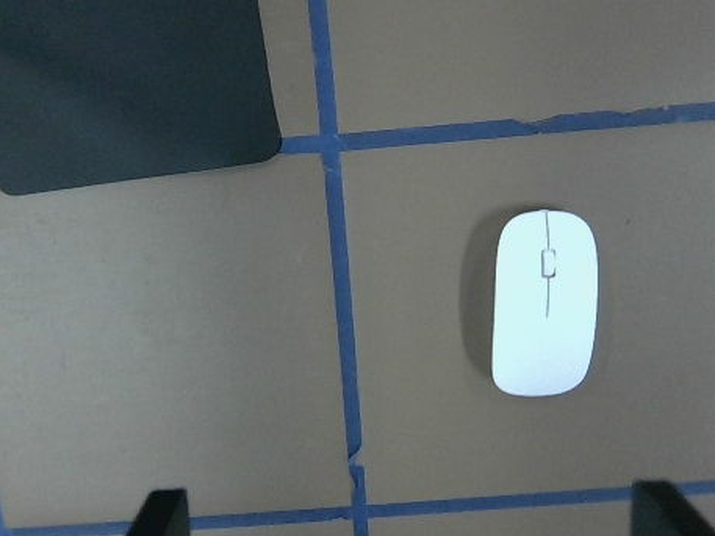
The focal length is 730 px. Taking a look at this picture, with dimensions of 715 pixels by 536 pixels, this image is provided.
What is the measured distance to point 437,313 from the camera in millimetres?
435

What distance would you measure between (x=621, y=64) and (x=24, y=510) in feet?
1.50

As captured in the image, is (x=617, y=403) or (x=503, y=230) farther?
(x=617, y=403)

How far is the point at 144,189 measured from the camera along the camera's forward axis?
0.41 m

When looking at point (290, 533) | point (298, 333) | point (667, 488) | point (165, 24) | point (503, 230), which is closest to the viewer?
point (667, 488)

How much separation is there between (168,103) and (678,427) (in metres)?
0.36

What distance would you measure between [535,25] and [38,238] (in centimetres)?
30.4

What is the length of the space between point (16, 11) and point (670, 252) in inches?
15.22

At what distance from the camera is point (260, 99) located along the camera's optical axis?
0.39 meters

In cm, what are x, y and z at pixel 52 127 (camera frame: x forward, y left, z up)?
(39.8, 16.9, 7.8)

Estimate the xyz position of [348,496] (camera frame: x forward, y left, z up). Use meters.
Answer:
(0.474, 0.006, -0.146)

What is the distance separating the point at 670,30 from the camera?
386 mm

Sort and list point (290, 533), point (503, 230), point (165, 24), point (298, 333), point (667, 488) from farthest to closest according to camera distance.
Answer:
point (290, 533), point (298, 333), point (503, 230), point (165, 24), point (667, 488)

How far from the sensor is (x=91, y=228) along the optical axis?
0.42 metres

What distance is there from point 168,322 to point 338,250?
0.11 m

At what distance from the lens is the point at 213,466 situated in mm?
467

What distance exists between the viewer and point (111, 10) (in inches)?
14.88

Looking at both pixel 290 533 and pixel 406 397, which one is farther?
pixel 290 533

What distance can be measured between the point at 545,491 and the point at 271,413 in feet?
0.60

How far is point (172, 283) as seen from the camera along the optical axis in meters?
0.43

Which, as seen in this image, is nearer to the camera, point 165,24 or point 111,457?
point 165,24

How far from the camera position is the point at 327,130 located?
1.316ft

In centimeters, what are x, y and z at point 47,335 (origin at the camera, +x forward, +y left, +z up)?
(43.9, 18.7, -4.0)
